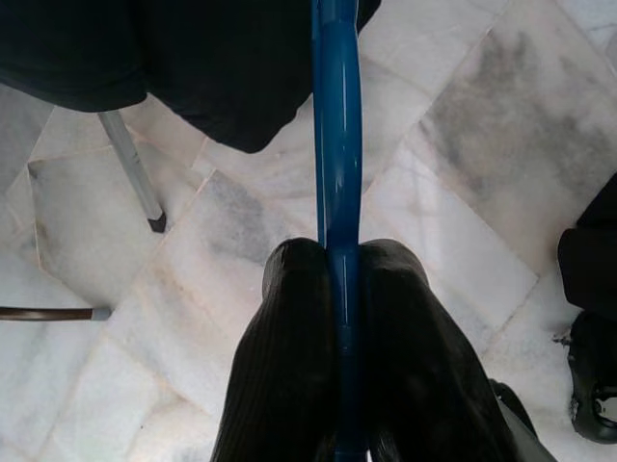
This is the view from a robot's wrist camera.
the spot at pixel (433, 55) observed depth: 0.654 meters.
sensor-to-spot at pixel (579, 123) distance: 0.626 meters.
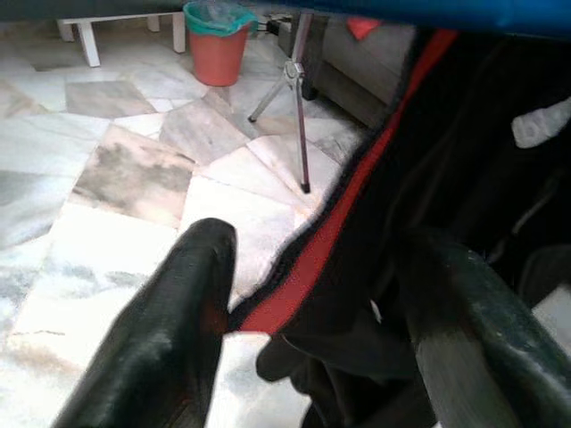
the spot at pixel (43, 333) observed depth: 0.716 meters.
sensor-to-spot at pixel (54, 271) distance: 0.804 meters.
